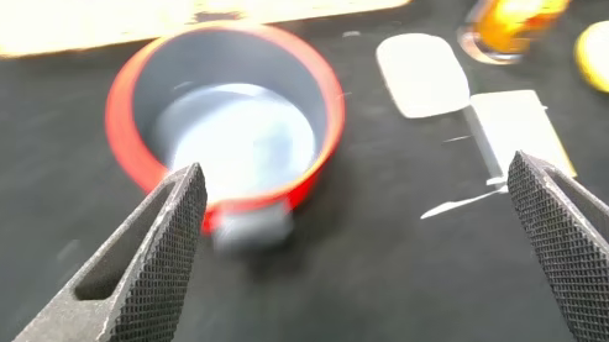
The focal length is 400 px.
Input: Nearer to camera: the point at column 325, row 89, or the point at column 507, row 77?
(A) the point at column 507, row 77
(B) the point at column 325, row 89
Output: (B)
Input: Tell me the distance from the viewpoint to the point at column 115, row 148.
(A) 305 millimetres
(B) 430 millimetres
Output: (A)
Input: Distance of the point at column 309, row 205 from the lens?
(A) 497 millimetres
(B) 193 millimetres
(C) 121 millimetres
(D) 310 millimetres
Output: (D)
